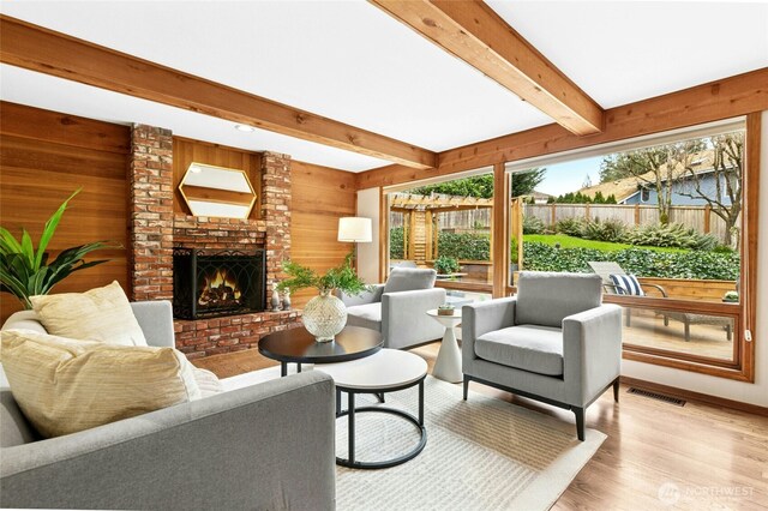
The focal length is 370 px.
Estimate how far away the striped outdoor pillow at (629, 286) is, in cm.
316.4
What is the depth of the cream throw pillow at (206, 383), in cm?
165.5
